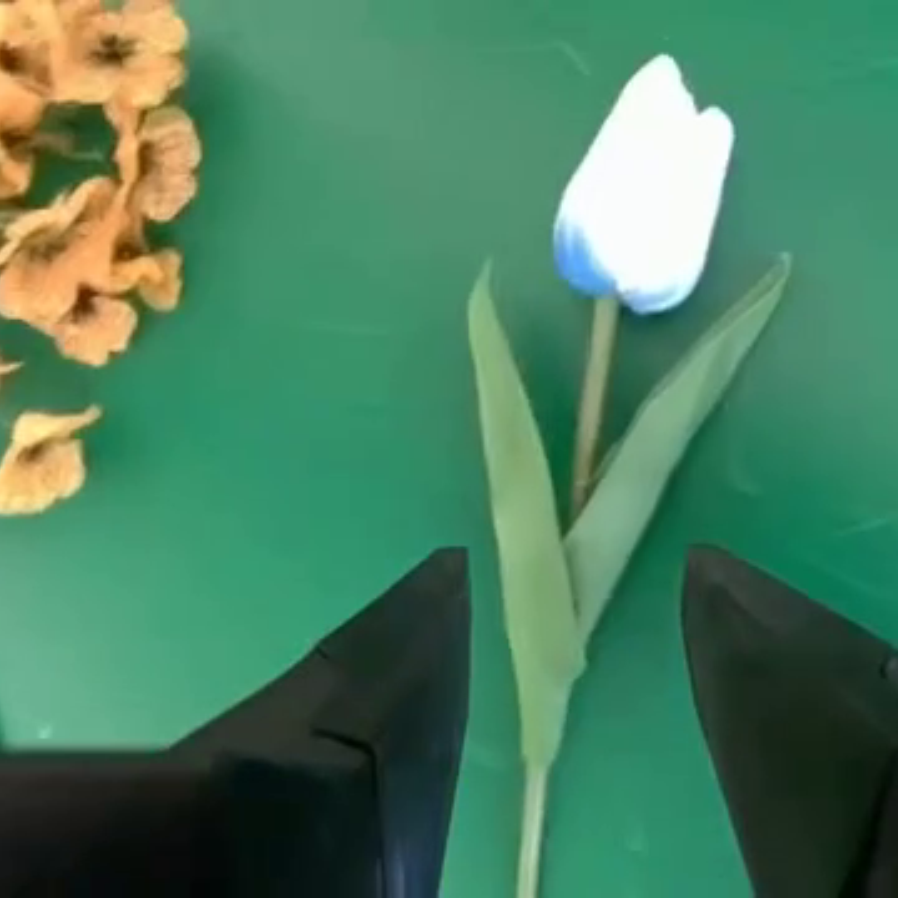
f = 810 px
Relative to where the jaws point in the wrist view, the white-bud flower at 642,183 is 4.8 cm up.
The off-center distance of the white-bud flower at 642,183 from the gripper centerline is 1.6 cm right.
In the pointing direction, the distance still to close between the jaws and the white-bud flower at 642,183 is 7.1 cm.
